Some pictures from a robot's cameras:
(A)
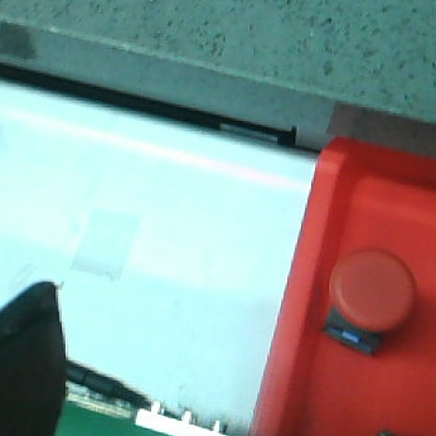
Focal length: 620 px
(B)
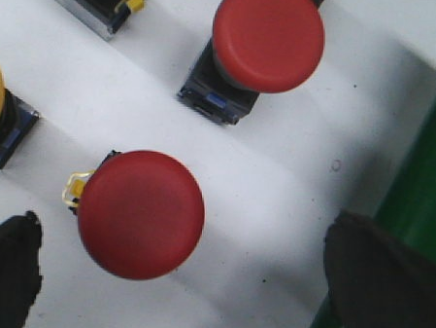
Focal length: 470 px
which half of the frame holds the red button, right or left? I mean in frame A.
right
